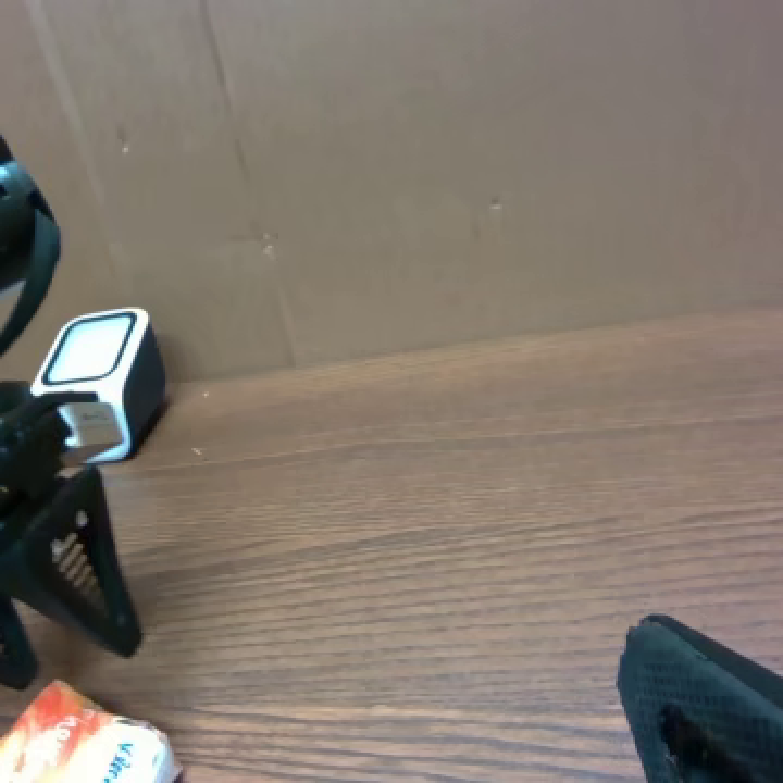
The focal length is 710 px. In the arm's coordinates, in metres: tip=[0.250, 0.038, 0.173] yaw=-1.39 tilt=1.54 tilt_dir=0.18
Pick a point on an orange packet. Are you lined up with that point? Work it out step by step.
Orange packet: at (70, 742)
Where the gripper would land if lowered vertically: below the picture
Gap right in the picture ≈ -0.129 m
Gap up in the picture ≈ 0.124 m
Picture right, in the arm's axes = (cos(yaw), sin(yaw)) = (cos(-1.39), sin(-1.39)) = (0.180, -0.984)
Picture up, in the arm's axes = (-sin(yaw), cos(yaw)) = (0.984, 0.180)
Move = gap right × picture right + gap up × picture up = -0.129 × (0.180, -0.984) + 0.124 × (0.984, 0.180) = (0.099, 0.149) m
Target = tip + move = (0.250, 0.038) + (0.099, 0.149) = (0.349, 0.187) m
Length of the move = √(0.099² + 0.149²) = 0.179 m
Lined up (within 0.02 m)? 0.179 ≥ 0.02, so no
